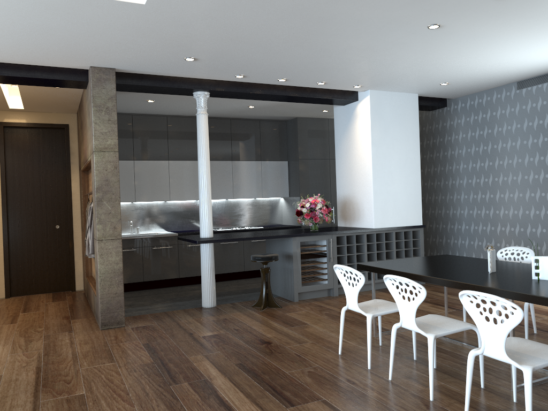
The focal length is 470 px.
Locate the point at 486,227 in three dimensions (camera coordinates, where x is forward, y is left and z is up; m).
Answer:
(7.43, -3.32, -0.35)

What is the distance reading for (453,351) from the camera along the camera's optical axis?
4.23 metres

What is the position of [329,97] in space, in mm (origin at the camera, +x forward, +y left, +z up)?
(7073, -833, 1607)

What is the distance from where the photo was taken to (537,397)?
3210 millimetres

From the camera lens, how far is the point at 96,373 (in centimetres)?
400

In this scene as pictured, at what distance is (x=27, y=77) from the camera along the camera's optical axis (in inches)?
212

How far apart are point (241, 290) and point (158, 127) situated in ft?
10.6

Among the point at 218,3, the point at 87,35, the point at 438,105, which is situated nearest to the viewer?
the point at 218,3

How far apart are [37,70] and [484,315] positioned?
5.20m

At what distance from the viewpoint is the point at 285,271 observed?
6.74 meters

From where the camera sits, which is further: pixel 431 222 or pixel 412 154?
pixel 431 222

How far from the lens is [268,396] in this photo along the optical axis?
340 cm

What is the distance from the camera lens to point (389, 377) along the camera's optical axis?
11.8 ft

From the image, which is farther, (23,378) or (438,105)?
(438,105)

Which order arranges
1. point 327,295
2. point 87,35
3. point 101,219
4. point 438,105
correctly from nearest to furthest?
1. point 87,35
2. point 101,219
3. point 327,295
4. point 438,105

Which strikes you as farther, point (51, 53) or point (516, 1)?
point (51, 53)

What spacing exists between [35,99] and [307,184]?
4843 millimetres

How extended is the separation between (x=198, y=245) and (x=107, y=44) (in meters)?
4.19

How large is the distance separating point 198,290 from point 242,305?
150cm

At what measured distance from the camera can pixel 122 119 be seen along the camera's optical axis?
8.10 m

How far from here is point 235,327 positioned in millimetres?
5290

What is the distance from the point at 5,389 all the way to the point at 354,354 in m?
2.88

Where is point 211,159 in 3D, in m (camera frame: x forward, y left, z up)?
(8.77, 1.15, 0.86)
